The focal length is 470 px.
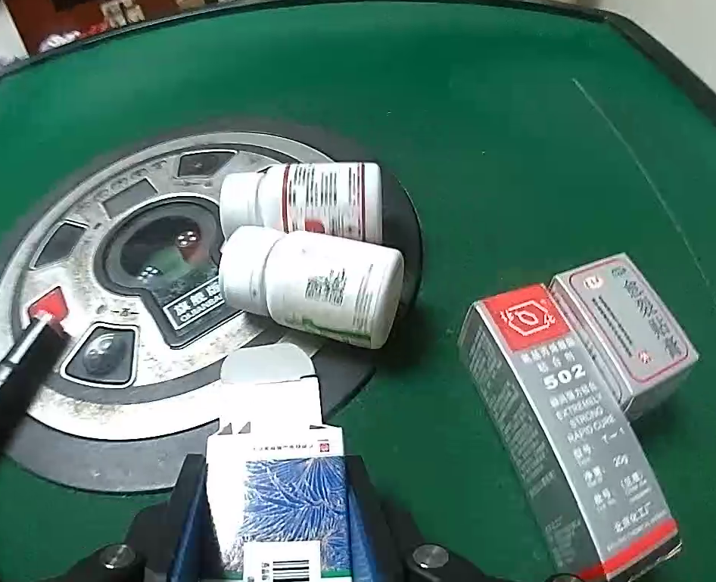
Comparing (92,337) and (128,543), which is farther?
(92,337)

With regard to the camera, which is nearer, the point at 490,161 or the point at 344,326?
the point at 344,326

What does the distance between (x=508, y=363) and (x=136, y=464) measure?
0.118 meters

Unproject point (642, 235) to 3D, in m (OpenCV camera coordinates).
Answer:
(0.141, -0.031, 0.199)

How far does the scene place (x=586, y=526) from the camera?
0.093 m

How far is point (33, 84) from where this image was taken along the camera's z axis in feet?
1.313

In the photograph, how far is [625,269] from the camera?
0.448 feet

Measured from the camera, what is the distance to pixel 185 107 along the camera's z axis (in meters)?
0.289

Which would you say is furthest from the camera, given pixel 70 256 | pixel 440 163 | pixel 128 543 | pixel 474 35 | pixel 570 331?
pixel 474 35

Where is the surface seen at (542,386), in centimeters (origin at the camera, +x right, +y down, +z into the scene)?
(5.0, 2.4, 11.7)

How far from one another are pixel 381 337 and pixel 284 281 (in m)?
0.034

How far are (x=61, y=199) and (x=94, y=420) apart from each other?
0.517 ft

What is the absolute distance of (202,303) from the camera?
173 mm

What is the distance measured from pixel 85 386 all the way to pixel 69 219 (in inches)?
4.53

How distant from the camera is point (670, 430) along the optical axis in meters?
0.136

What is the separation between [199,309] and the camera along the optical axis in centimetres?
17.1

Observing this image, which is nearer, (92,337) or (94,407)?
(94,407)

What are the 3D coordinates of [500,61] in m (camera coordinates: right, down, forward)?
(0.117, -0.180, 0.325)

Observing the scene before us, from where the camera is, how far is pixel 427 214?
0.204 m

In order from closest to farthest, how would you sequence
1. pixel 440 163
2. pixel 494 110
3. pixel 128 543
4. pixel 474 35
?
pixel 128 543 < pixel 440 163 < pixel 494 110 < pixel 474 35

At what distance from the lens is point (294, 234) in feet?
0.492

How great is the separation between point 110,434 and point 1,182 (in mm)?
245

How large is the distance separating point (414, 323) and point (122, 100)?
0.300m
